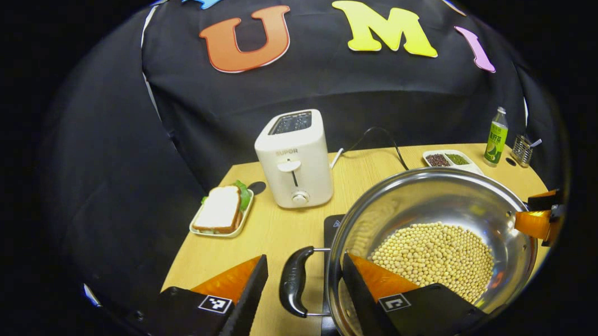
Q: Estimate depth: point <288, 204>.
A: 345 mm
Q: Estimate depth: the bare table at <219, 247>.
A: 286 mm
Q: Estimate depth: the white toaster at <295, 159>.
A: 286 mm
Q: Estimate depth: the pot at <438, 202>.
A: 188 mm
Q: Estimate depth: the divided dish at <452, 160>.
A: 360 mm
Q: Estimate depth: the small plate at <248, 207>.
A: 349 mm
